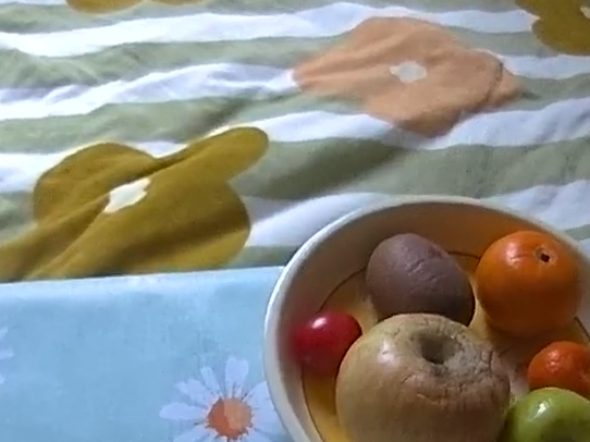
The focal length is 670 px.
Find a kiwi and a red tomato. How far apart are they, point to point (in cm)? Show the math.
Kiwi: at (412, 278), depth: about 31.5 cm
Red tomato: at (327, 336), depth: about 30.5 cm
Offset across the image: about 5.1 cm
Depth offset = 31.5 - 30.5 = 1.0 cm
Straight-line distance = sqrt(offset across the image^2 + depth offset^2) = sqrt(5.1^2 + 1.0^2) = 5.2 cm
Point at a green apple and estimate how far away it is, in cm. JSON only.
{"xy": [556, 425], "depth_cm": 24.1}
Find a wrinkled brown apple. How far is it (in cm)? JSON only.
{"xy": [423, 390], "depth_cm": 24.1}
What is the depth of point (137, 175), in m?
0.692
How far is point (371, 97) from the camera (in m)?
0.772
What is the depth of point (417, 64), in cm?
82.4
